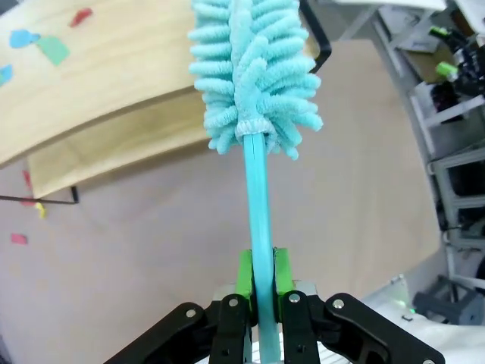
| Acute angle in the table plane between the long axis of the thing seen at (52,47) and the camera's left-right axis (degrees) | 42 |
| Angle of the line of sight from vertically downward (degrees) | 10 |
